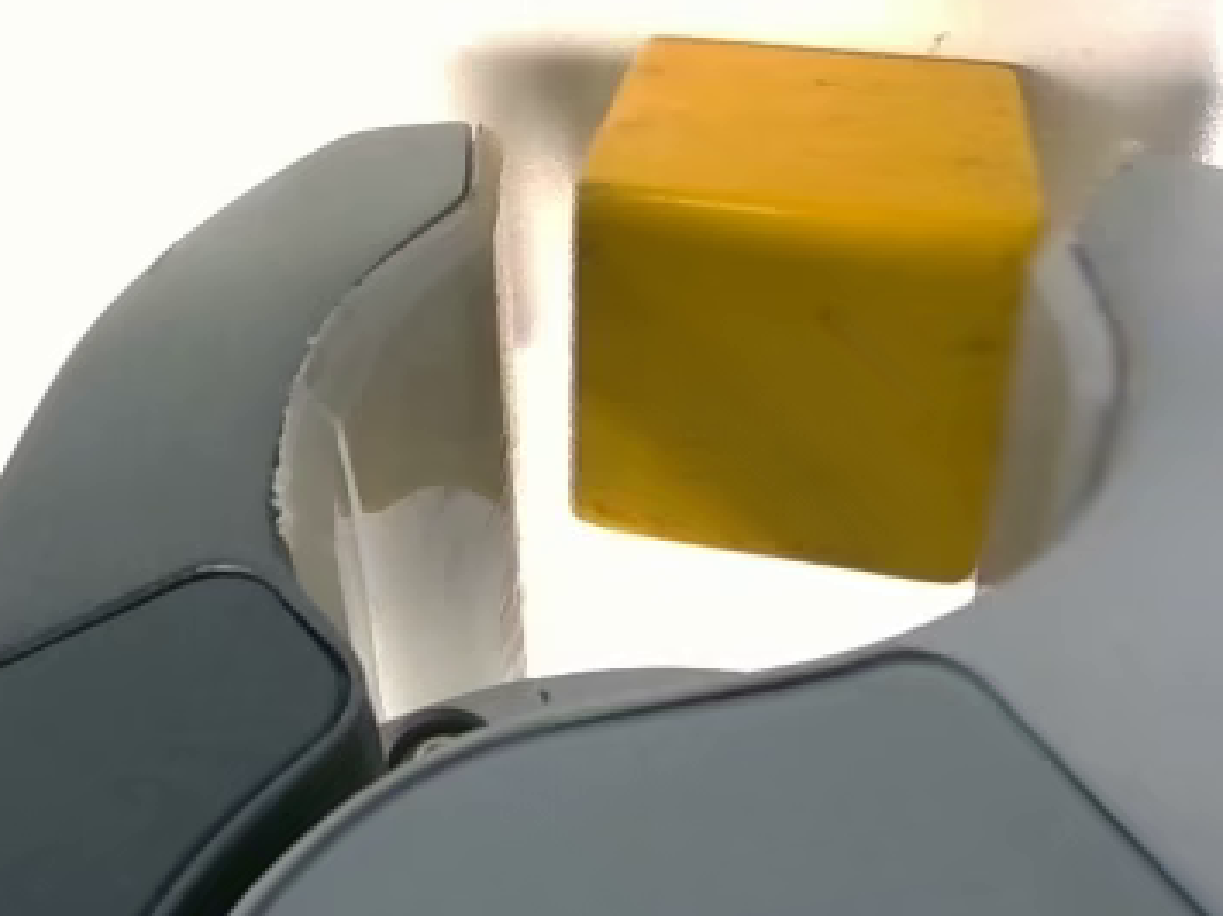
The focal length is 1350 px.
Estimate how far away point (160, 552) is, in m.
0.076
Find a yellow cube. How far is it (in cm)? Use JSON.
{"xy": [811, 222], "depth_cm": 11.0}
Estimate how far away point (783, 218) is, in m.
0.110
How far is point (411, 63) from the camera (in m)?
0.159
